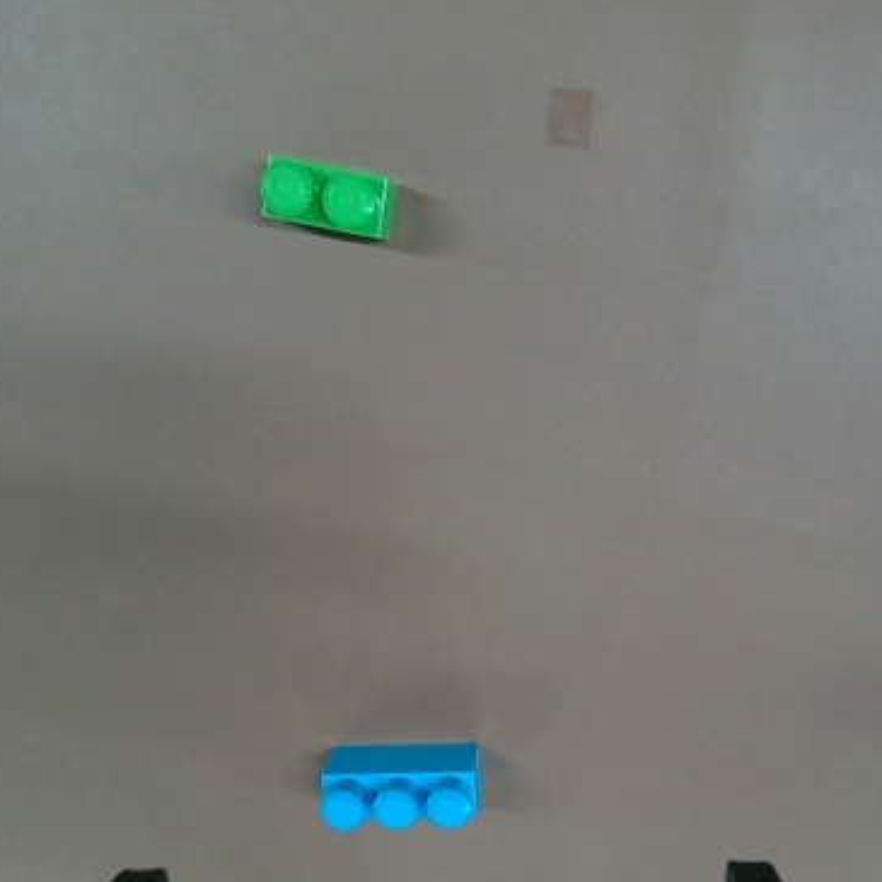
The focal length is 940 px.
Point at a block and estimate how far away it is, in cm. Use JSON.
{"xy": [404, 784], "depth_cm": 56.5}
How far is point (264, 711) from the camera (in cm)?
60.2
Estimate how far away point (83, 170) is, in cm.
51.4
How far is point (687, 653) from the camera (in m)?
0.58
